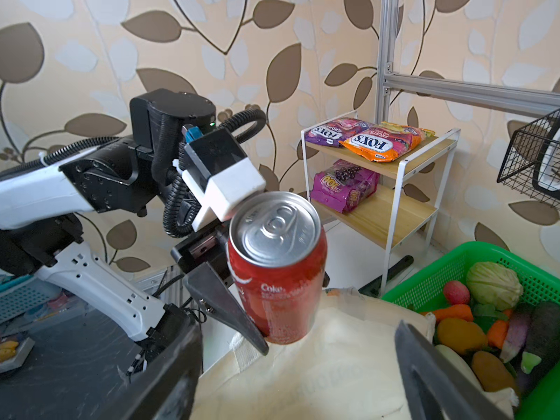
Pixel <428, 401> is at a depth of 2.9 inches.
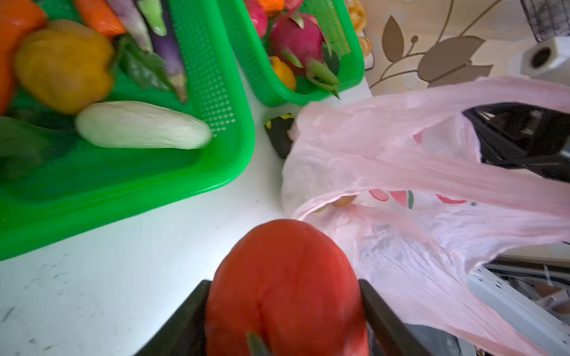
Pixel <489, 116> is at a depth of 9.3 inches.
